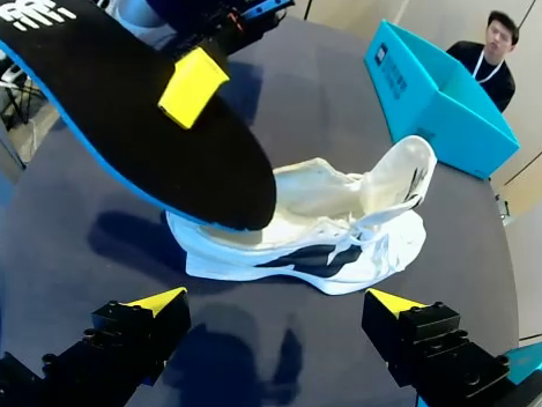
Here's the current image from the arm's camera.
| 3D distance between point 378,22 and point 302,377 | 186 cm |
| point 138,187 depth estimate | 9 cm |
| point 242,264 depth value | 20 cm |
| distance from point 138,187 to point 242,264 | 13 cm |
